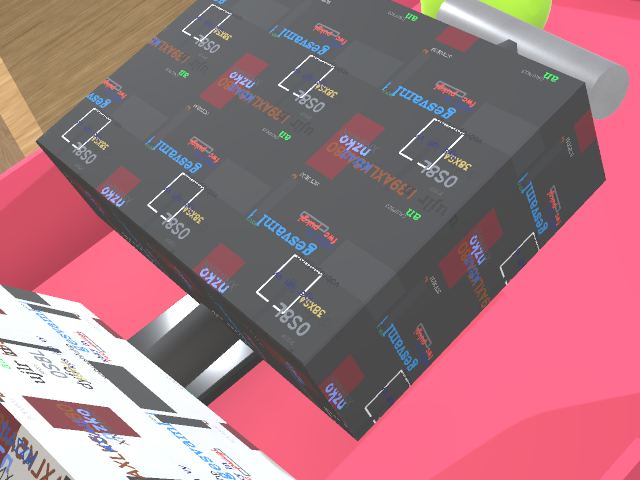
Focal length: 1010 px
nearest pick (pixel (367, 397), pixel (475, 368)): pixel (367, 397)
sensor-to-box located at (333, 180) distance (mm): 410
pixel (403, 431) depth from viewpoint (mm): 441
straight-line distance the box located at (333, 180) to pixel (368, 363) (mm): 76
